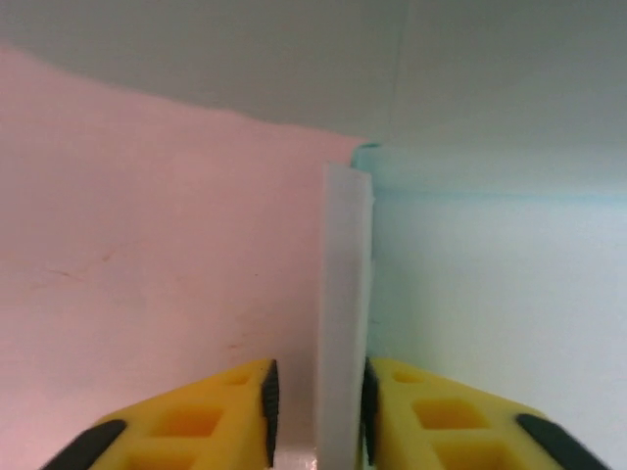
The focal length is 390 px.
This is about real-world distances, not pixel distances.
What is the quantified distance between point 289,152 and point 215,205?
2.4cm

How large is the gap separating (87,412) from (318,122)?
0.102m

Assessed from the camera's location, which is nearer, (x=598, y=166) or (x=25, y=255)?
(x=598, y=166)

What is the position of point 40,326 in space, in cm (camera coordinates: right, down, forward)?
(-7.8, 2.6, 10.9)

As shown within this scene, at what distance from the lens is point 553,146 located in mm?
89

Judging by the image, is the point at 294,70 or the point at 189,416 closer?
the point at 189,416

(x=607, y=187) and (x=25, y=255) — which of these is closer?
(x=607, y=187)

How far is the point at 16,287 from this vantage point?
0.109 meters

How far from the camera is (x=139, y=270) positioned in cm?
10.4

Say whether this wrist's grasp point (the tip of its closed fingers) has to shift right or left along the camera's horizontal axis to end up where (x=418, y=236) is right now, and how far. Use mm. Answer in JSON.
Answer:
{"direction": "right", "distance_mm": 24}

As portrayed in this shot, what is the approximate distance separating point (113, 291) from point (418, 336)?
82 millimetres

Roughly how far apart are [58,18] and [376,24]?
0.285 feet

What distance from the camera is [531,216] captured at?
0.296 ft

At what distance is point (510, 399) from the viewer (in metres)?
0.092

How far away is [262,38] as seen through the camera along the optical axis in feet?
0.321

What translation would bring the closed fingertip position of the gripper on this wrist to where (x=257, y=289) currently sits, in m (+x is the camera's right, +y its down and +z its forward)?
(-0.016, -0.021, 0.006)

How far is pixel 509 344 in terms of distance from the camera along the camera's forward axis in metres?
0.092

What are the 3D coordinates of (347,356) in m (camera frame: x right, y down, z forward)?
(0.007, 0.025, 0.078)

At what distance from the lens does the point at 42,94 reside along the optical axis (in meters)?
0.106

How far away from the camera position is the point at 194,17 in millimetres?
100

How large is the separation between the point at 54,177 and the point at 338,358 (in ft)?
0.303

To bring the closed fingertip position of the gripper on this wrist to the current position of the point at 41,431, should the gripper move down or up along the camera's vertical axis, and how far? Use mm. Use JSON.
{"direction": "down", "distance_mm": 22}

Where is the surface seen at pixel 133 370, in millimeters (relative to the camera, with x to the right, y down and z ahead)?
(-50, 37, 105)

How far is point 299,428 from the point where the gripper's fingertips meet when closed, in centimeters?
1.7

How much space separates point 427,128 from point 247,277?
0.058 m
